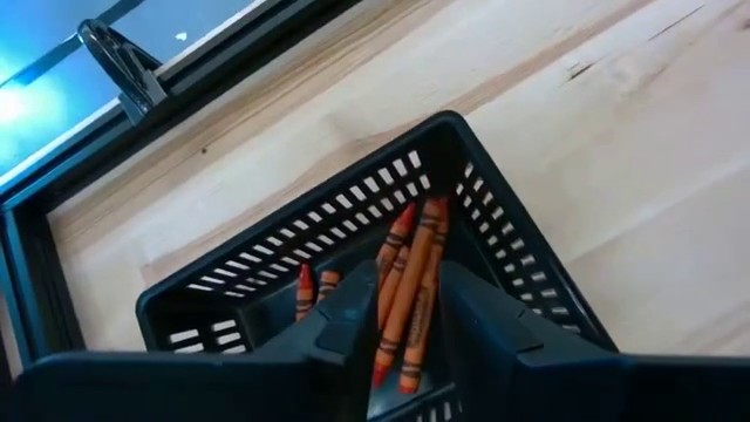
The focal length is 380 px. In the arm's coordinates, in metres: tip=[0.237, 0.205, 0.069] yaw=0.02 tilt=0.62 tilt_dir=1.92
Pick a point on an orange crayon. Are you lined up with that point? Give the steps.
Orange crayon: pixel (413, 306)
Where the gripper would land if lowered straight down: (432, 288)
Gap right in the picture ~ -0.009 m
Gap up in the picture ~ -0.008 m
Picture right, in the arm's axes = (cos(yaw), sin(yaw)) = (cos(0.02), sin(0.02)) = (1.000, 0.020)
Picture up, in the arm's axes = (-sin(yaw), cos(yaw)) = (-0.020, 1.000)
Move = gap right * picture right + gap up * picture up = -0.009 * (1.000, 0.020) + (-0.008) * (-0.020, 1.000) = (-0.009, -0.008) m
Goal = tip + move = (0.237, 0.205) + (-0.009, -0.008) = (0.228, 0.197) m
Distance to move = sqrt((-0.009)**2 + (-0.008)**2) = 0.012 m
Lined up (within 0.02 m)? 0.012 < 0.02, so yes
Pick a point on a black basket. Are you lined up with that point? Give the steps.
Black basket: pixel (492, 199)
Where the gripper would land if lowered straight down: (432, 288)
Gap right in the picture ~ 0.027 m
Gap up in the picture ~ 0.032 m
Picture right, in the arm's axes = (cos(yaw), sin(yaw)) = (cos(0.02), sin(0.02)) = (1.000, 0.020)
Picture up, in the arm's axes = (-sin(yaw), cos(yaw)) = (-0.020, 1.000)
Move = gap right * picture right + gap up * picture up = 0.027 * (1.000, 0.020) + 0.032 * (-0.020, 1.000) = (0.026, 0.033) m
Goal = tip + move = (0.237, 0.205) + (0.026, 0.033) = (0.263, 0.238) m
Distance to move = sqrt(0.026**2 + 0.033**2) = 0.042 m
Lined up (within 0.02 m)? 0.042 >= 0.02, so no
